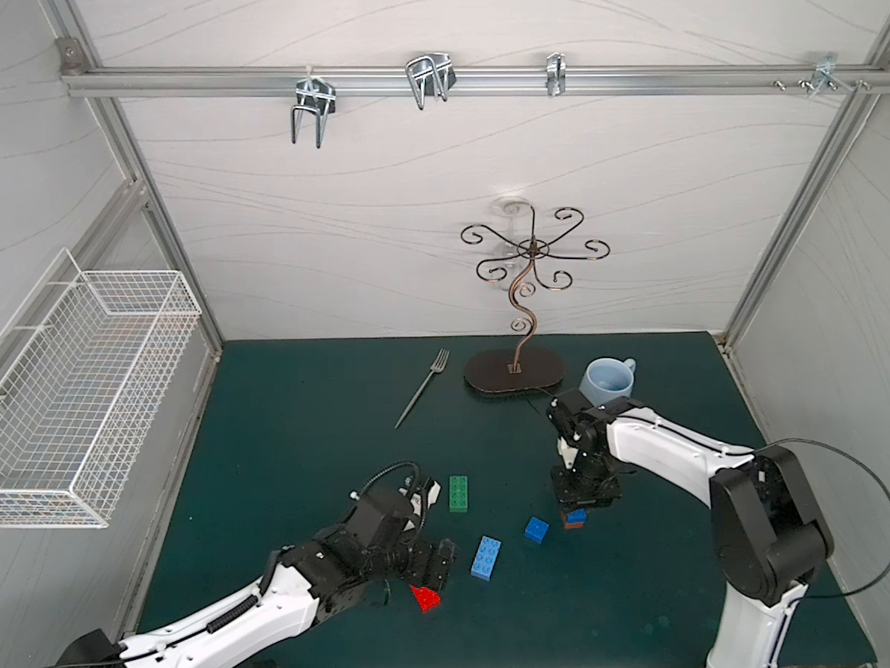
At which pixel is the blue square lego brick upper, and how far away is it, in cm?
(537, 529), 92.7 cm
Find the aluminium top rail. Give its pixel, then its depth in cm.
(75, 80), 78.0 cm
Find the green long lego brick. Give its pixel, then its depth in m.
(457, 484), 0.982 m
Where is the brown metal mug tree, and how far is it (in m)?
(503, 371), 1.168 m
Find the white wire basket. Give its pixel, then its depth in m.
(46, 430), 0.688 m
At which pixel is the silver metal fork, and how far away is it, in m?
(440, 361), 1.193 m
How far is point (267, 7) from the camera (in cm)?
75.9
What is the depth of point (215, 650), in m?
0.47
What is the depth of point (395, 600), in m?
0.87
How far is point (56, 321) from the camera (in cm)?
72.3
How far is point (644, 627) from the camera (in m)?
0.84
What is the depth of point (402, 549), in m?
0.72
